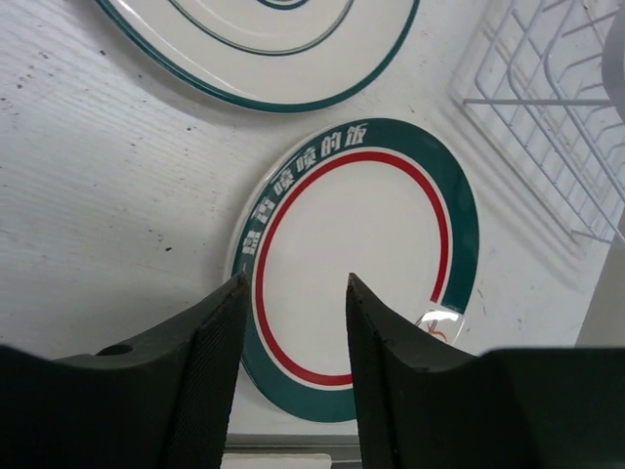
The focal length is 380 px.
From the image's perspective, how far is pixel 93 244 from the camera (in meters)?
0.185

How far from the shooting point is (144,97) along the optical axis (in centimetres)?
18.4

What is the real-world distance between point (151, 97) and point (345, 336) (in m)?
0.187

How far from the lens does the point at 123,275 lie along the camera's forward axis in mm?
195

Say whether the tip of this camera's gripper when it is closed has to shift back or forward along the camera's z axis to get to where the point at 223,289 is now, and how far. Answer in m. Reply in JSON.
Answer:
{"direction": "back", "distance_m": 0.024}

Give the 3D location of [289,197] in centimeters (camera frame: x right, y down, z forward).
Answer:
(-1.3, -2.4, 21.4)

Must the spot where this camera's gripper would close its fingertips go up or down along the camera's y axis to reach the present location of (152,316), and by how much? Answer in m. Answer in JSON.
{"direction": "down", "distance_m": 0.024}

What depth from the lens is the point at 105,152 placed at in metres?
0.181

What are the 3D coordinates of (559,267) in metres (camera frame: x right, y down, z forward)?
(0.274, 0.030, 0.421)

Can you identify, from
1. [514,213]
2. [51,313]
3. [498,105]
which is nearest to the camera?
[51,313]

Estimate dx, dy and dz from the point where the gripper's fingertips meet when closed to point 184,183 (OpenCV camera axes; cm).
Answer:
(-6.2, -4.7, 5.2)

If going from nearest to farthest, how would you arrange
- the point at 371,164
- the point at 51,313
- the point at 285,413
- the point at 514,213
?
the point at 51,313 < the point at 371,164 < the point at 285,413 < the point at 514,213

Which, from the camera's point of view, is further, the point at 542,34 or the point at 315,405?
the point at 542,34

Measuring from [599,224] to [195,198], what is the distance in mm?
474

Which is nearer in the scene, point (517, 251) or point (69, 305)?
point (69, 305)

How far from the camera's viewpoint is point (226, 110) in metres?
0.206

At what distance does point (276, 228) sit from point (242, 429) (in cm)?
13.8

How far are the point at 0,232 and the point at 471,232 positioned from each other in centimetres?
28.6

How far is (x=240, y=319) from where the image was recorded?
5.20 inches

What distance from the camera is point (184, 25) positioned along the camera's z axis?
180 mm

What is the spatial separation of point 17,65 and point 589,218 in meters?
0.525

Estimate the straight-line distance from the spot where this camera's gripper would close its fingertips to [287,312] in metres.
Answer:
0.090

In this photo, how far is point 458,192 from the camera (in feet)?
0.908

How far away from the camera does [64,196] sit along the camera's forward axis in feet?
0.576

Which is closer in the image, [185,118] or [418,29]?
[185,118]

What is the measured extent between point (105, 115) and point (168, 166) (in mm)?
36

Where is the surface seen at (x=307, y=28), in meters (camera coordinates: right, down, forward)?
(-0.003, -0.119, 0.215)
